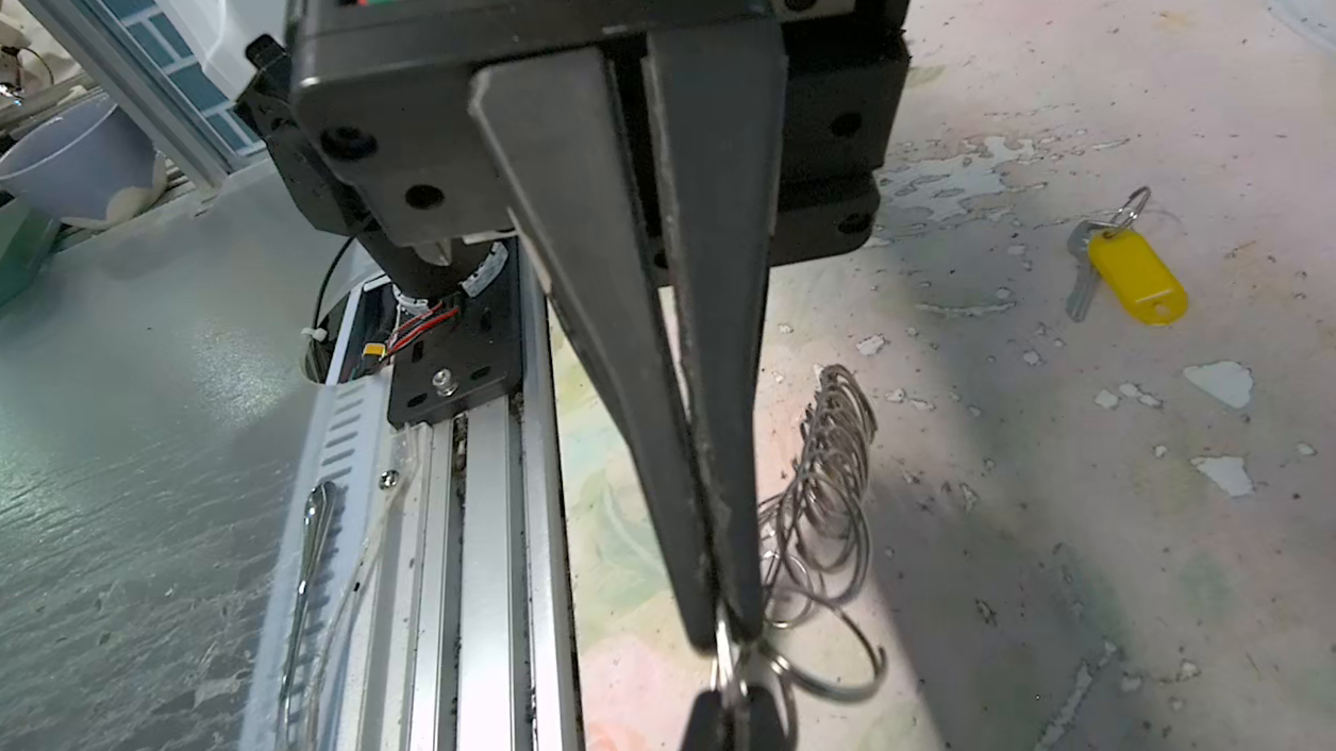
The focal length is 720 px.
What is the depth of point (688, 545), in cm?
8.8
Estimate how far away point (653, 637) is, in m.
0.259
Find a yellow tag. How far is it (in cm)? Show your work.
Pixel: (1129, 265)
Edges: (1102, 231), (1173, 322)
Apparent size = √((1173 − 1102)² + (322 − 231)²) = 115 px
Actual size ≈ 4.5 cm
Distance = focal length × actual size / apparent size = 720 × 4.5 / 115 = 28.2 cm
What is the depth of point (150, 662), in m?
0.318
